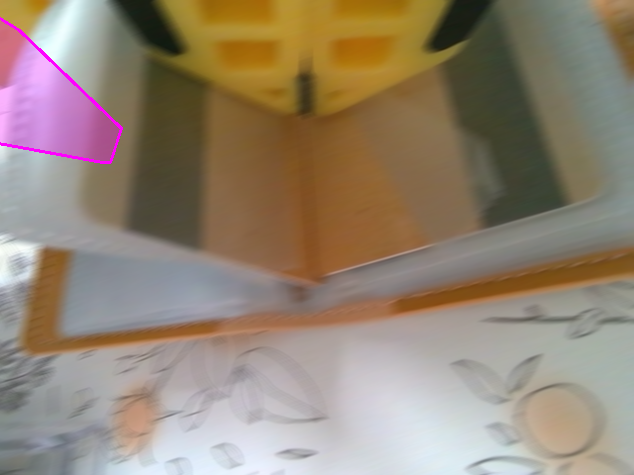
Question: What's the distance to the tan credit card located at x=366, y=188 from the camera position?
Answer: It's roughly 8.1 cm from the lens.

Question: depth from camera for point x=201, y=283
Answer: That's 9.6 cm.

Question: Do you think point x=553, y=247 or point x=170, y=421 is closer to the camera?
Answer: Looks like point x=553, y=247.

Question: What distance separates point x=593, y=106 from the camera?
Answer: It's roughly 6.5 cm from the lens.

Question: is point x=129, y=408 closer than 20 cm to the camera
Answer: yep

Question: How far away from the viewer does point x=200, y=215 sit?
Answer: 6.6 cm.

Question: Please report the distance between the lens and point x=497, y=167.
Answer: 7.0 cm or so.

